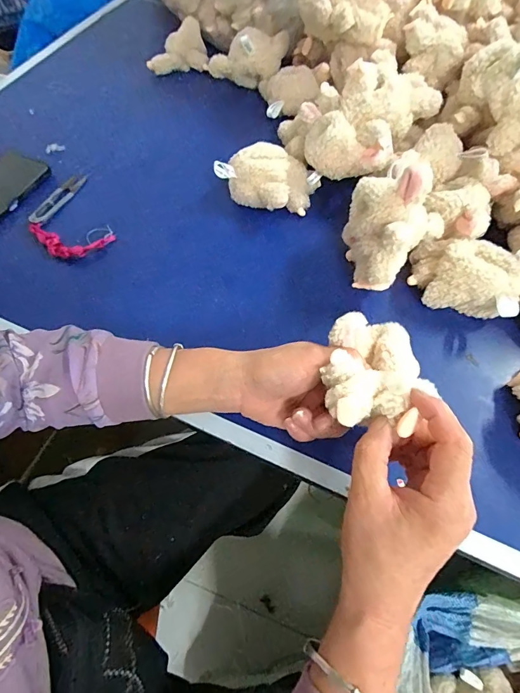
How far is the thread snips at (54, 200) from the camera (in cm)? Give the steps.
Opposite edges: (32, 223), (82, 176)
Actual span ≈ 9.2 cm
Apparent span = √((82 − 32)² + (223 − 176)²) = 69 px
Focal length ≈ 390 px
Distance = focal length × actual span / apparent span = 390 × 9.2 / 69 = 52.0 cm
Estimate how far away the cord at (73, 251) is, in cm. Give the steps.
Opposite edges: (28, 229), (116, 239)
Actual span ≈ 10.8 cm
Apparent span = √((116 − 28)² + (239 − 229)²) = 89 px
Distance = focal length × actual span / apparent span = 390 × 10.8 / 89 = 47.3 cm
